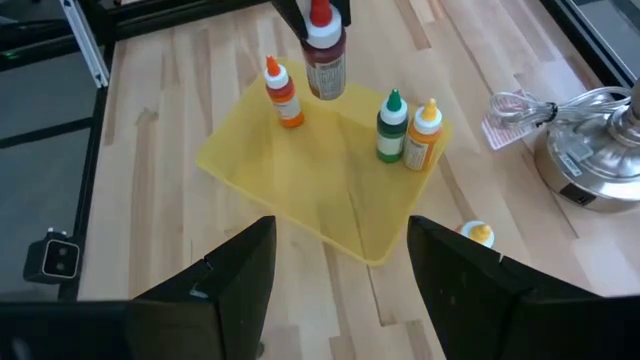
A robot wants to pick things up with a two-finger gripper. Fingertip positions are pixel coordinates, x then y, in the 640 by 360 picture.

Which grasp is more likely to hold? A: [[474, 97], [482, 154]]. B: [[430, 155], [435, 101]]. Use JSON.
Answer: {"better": "B", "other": "misses"}

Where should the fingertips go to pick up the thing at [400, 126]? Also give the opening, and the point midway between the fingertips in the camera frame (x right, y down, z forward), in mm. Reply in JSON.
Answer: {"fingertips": [[378, 103], [448, 130]], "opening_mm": 81, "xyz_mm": [101, -67, 349]}

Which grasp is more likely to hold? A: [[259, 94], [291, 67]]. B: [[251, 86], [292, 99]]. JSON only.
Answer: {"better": "A", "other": "slips"}

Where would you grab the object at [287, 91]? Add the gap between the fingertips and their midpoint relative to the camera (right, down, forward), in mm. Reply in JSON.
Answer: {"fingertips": [[258, 90], [298, 75]], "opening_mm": 52, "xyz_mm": [-48, -116, 397]}

